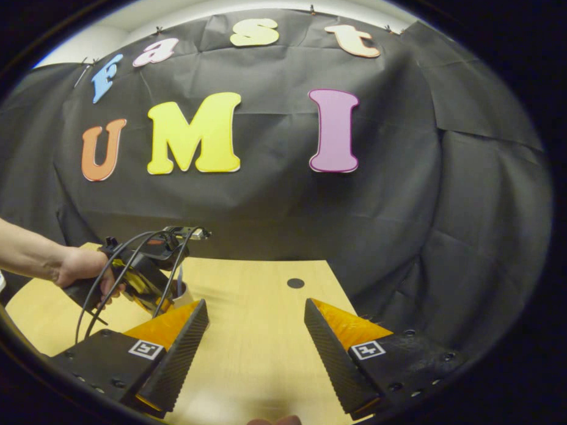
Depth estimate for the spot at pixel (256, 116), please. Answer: 0.558 metres
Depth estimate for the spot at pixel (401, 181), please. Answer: 0.626 metres
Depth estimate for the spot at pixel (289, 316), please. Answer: 0.405 metres
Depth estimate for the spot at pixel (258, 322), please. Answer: 0.376 metres
